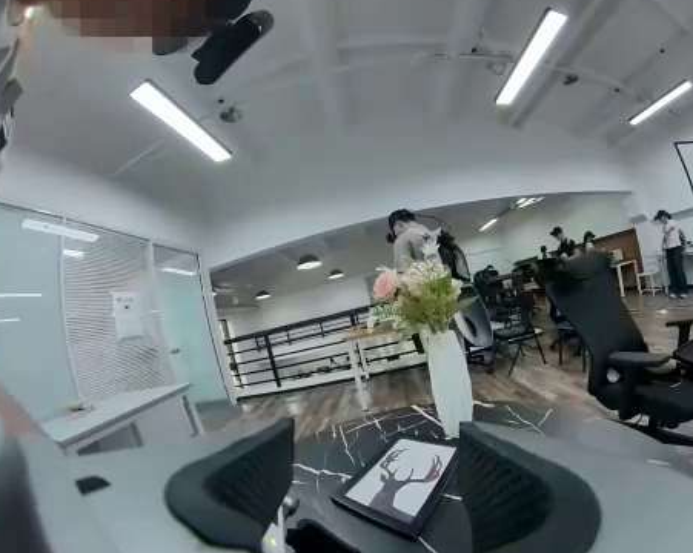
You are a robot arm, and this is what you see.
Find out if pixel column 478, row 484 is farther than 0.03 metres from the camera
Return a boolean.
true

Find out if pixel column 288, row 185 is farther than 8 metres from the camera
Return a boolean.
false

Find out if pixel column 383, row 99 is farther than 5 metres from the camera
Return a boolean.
false

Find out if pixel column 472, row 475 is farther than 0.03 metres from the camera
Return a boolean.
true

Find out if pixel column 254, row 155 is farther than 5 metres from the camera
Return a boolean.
false

